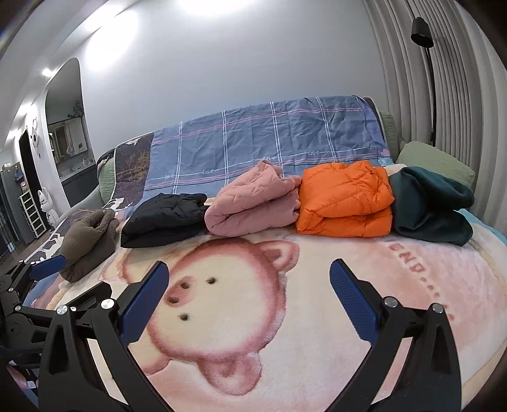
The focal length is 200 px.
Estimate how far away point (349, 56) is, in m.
0.95
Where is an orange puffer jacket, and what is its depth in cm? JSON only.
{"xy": [344, 203], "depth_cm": 35.3}
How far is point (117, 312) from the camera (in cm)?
6.4
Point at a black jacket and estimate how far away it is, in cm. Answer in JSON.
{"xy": [165, 219], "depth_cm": 43.8}
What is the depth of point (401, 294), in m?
0.21
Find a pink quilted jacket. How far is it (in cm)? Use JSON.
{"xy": [257, 204], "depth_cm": 43.3}
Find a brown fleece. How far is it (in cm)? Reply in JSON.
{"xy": [90, 239], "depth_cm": 43.8}
